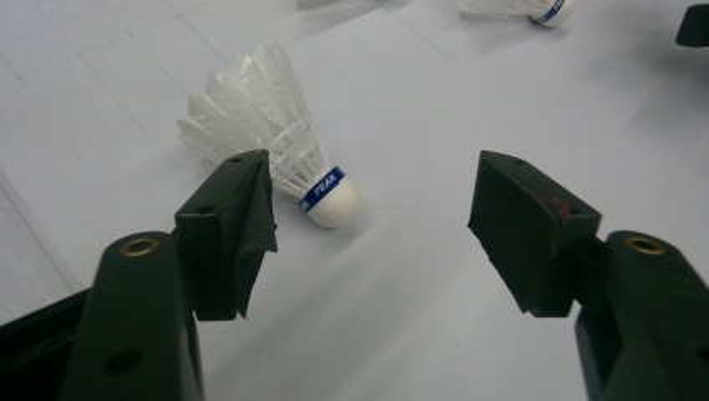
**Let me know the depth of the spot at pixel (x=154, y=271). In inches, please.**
2.6 inches

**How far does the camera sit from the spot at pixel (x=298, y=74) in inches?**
8.7 inches

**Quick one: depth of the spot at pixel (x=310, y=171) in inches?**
6.3 inches

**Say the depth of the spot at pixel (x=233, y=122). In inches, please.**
5.7 inches

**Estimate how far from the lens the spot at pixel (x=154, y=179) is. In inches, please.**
7.0 inches

